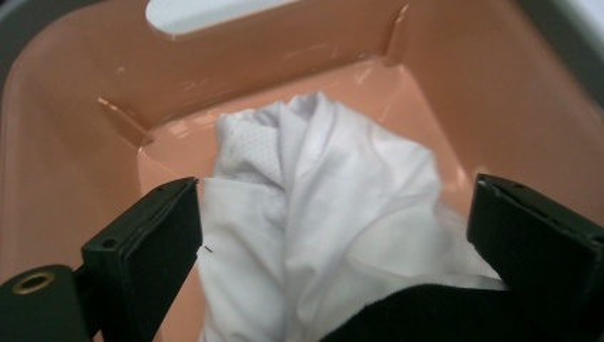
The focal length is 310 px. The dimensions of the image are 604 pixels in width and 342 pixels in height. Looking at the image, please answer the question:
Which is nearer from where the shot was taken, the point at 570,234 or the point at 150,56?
the point at 570,234

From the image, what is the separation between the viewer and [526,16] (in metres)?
0.11

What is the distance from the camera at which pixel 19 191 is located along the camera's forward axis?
10.4cm

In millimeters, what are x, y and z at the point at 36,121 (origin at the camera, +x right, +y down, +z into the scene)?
(-102, -19, 118)

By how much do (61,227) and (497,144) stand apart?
0.605 feet

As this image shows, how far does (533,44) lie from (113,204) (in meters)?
0.19

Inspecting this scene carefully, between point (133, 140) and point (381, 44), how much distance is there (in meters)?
0.16

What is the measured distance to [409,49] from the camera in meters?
0.18

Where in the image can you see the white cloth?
(321, 228)

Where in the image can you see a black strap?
(420,314)

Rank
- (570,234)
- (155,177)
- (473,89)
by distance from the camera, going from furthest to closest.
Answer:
(155,177) → (473,89) → (570,234)

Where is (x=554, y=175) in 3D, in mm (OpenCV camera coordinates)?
(96, 2, 115)

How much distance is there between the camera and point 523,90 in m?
0.12

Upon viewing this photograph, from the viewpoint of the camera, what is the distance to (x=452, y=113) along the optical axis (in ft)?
0.54

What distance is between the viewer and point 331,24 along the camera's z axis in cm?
16.5

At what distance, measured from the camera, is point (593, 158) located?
0.10 metres

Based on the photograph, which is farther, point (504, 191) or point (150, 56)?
point (150, 56)

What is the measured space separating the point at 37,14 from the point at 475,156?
0.20m

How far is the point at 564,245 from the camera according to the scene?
0.06m
